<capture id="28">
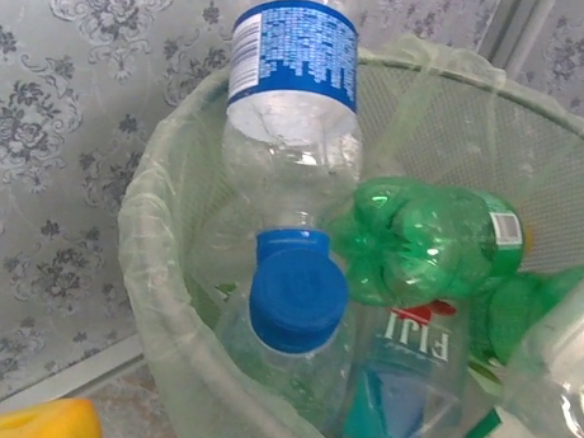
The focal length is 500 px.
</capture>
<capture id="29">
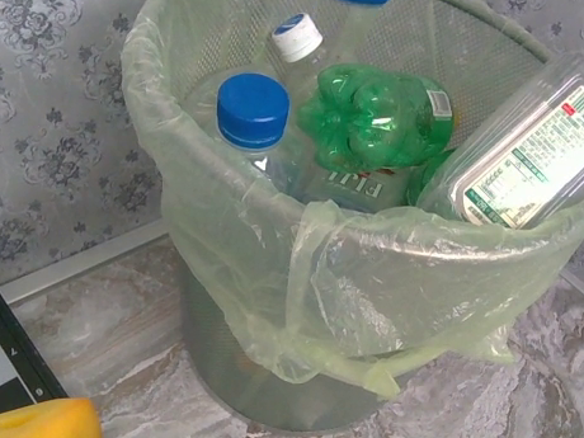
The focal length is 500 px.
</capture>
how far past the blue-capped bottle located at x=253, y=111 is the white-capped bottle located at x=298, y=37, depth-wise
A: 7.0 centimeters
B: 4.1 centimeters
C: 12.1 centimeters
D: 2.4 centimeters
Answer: C
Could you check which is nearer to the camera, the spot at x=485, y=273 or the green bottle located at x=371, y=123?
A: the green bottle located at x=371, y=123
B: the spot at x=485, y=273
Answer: B
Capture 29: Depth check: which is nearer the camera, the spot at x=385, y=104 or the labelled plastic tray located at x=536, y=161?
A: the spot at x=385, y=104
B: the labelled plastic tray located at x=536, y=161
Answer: B
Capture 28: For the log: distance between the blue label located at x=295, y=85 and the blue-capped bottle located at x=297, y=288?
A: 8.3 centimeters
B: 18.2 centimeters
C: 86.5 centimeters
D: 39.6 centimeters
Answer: A
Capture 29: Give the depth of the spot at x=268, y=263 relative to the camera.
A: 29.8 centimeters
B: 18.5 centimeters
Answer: B
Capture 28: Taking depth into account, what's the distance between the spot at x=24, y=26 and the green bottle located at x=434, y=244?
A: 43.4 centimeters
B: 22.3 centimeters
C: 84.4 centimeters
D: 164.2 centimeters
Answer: B
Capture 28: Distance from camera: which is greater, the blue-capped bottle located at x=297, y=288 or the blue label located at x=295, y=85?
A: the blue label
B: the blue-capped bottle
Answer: A
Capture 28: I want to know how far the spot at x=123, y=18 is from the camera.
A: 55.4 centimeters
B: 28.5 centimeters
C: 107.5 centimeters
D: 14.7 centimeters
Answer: B
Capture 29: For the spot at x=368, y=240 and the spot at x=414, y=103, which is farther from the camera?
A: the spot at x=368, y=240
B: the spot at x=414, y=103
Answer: B
